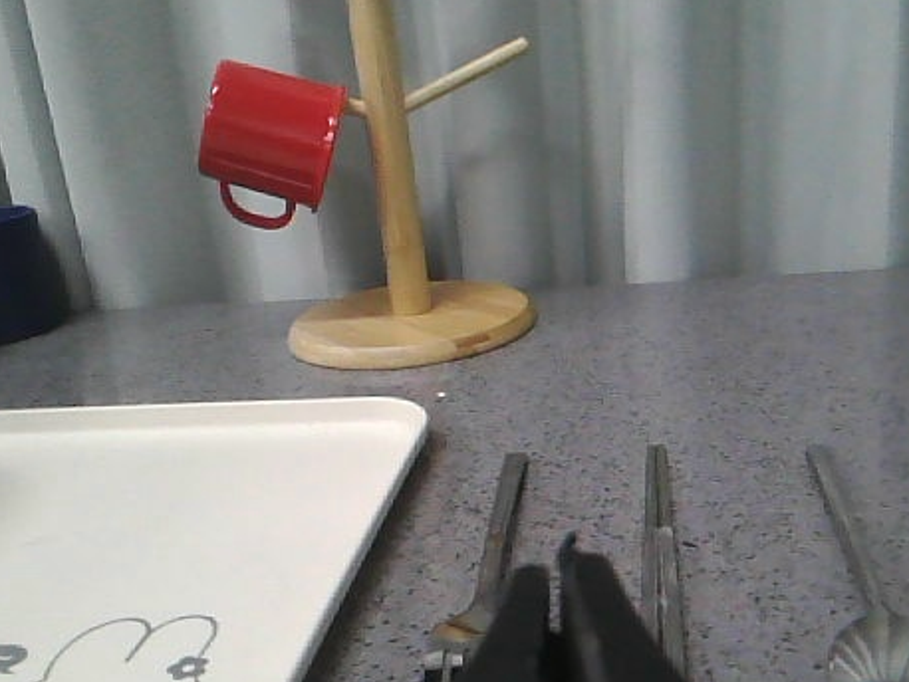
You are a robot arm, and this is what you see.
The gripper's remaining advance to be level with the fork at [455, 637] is 5.2 in.
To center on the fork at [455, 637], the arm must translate left.
